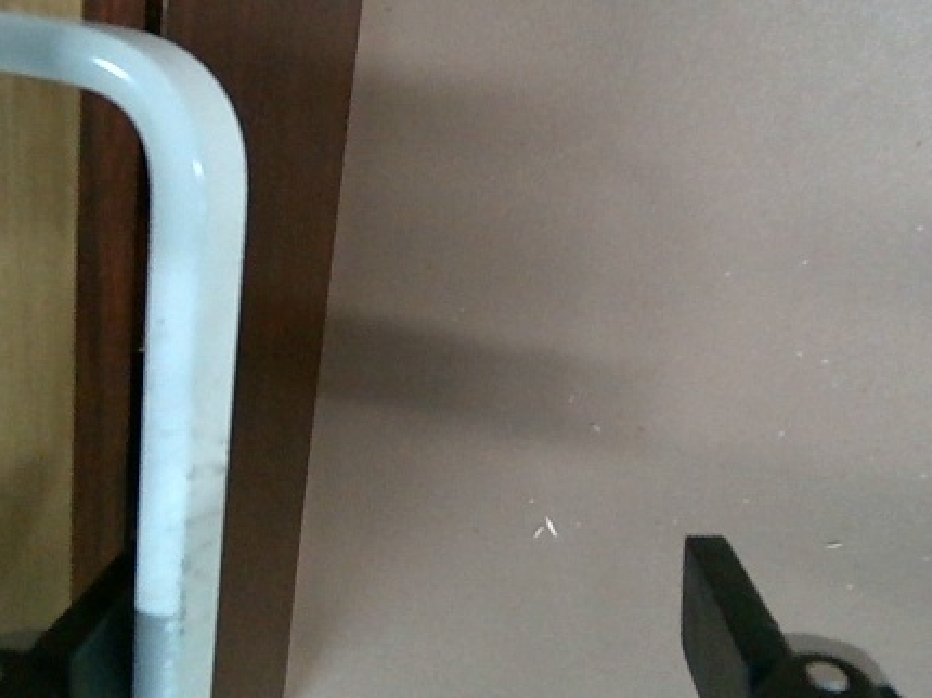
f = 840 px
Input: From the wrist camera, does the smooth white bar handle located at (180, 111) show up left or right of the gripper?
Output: Left!
